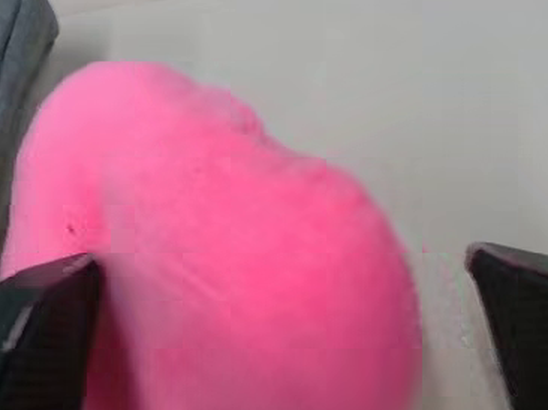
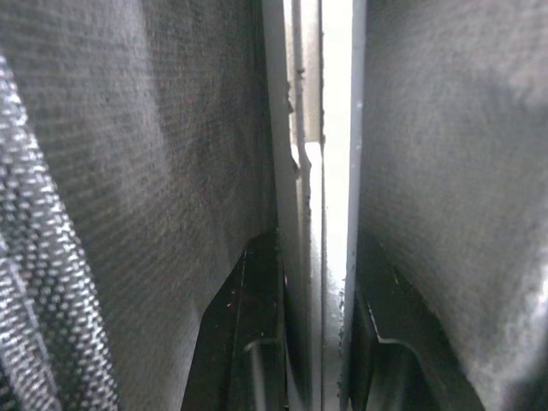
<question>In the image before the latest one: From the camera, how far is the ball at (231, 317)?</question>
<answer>About 79 mm from the camera.</answer>
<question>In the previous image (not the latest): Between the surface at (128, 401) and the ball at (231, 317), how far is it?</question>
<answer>24 mm</answer>
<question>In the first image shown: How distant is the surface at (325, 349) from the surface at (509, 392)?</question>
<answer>It's about 32 mm.</answer>
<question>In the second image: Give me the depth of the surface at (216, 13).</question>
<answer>Maybe 96 mm.</answer>
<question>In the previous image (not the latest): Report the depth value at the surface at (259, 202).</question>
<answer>92 mm or so.</answer>
